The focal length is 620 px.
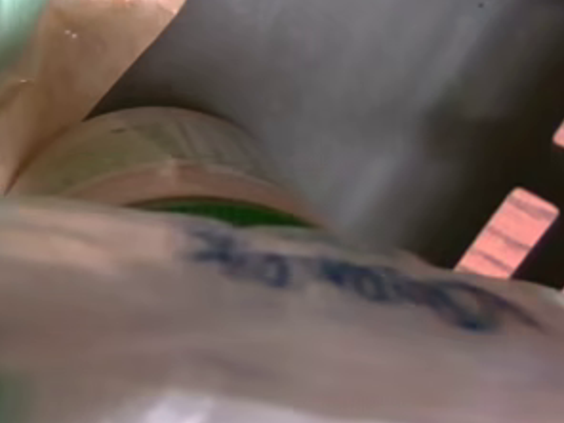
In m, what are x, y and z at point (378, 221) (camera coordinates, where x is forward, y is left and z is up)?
(0.159, -0.023, -0.003)

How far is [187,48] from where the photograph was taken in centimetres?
13.3

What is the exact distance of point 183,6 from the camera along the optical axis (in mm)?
130

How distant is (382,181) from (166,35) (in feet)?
0.202

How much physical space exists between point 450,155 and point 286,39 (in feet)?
0.156

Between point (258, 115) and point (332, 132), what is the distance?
1.8 cm

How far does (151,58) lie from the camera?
13.2 centimetres

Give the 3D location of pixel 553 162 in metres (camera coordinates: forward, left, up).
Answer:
(0.139, -0.055, 0.010)

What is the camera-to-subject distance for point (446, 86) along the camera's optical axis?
5.92 inches

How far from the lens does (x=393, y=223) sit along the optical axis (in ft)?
0.521

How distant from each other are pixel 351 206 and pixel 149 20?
65 millimetres

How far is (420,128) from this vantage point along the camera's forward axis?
0.153 m

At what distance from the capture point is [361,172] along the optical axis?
155 millimetres

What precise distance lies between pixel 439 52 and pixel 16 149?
0.095m

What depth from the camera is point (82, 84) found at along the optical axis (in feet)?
0.412

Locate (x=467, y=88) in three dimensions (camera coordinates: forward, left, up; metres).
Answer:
(0.150, -0.041, 0.027)

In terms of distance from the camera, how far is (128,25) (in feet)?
0.411
